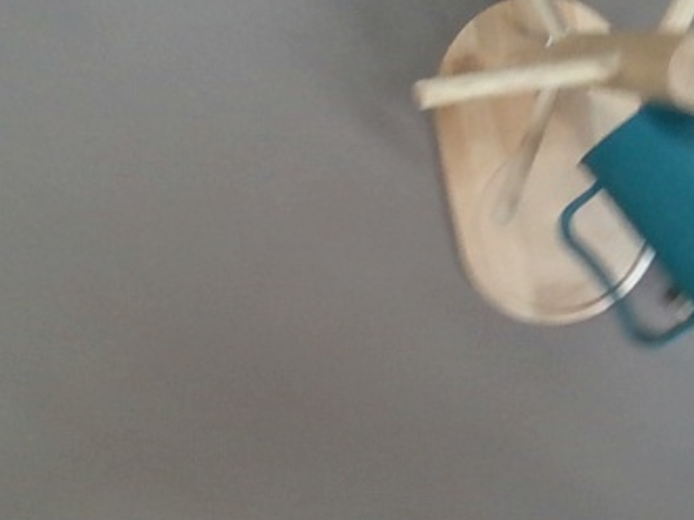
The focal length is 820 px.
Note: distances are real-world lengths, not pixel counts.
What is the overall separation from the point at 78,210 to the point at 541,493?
1.270 feet

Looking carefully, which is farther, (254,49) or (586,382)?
(586,382)

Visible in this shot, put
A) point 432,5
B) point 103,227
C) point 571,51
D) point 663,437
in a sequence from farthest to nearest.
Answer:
point 663,437, point 103,227, point 432,5, point 571,51

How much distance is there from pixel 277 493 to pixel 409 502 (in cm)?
9.8

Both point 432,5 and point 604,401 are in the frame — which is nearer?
point 432,5

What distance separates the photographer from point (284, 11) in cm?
51.5

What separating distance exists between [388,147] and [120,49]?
17.7 cm

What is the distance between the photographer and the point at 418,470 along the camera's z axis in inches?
23.47

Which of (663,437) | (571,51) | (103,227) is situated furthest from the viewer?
(663,437)

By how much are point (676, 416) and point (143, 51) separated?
449 millimetres

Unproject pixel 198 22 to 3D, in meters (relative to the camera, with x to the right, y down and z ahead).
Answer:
(-0.091, -0.147, 0.517)

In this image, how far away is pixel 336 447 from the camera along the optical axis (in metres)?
0.591

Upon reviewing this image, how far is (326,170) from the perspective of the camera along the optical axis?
540mm

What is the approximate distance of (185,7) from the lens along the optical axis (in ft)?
1.688

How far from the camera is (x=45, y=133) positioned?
0.535 m

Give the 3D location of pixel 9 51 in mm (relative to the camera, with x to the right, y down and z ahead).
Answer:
(-206, -128, 522)

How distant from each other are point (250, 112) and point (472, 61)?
0.145m

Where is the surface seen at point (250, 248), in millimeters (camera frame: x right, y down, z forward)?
(-63, -7, 553)

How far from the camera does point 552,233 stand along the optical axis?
1.772 feet

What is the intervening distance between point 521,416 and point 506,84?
0.342 m

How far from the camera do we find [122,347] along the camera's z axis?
0.572 metres

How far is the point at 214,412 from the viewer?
584 mm

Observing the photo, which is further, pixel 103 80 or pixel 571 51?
pixel 103 80
